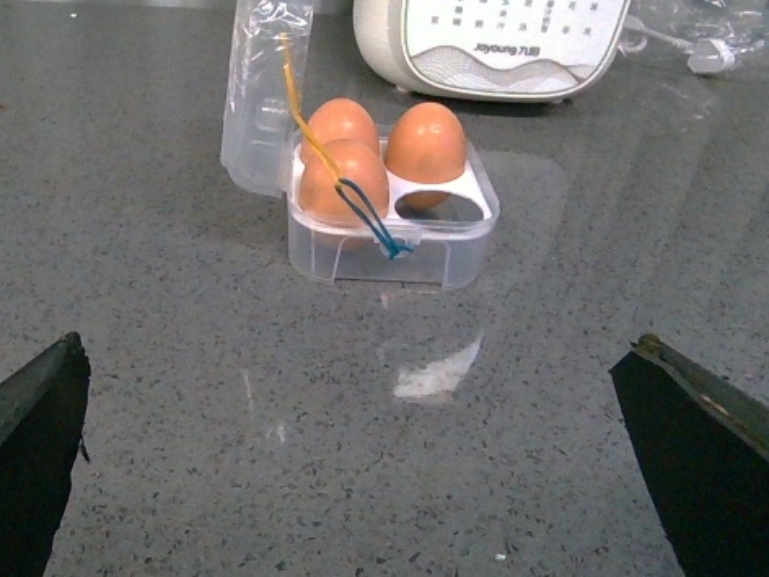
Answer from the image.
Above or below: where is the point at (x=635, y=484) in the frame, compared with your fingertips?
In the frame, the point at (x=635, y=484) is below the fingertips.
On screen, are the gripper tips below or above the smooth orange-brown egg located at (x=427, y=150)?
In the image, the gripper tips are below the smooth orange-brown egg located at (x=427, y=150).
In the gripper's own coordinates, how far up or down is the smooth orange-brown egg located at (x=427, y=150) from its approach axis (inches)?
Go 2.5 in down.
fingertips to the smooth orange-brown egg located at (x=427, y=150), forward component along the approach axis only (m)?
0.223 m or so.
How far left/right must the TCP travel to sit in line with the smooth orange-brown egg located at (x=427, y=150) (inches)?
From here, 2.3 in to the right.
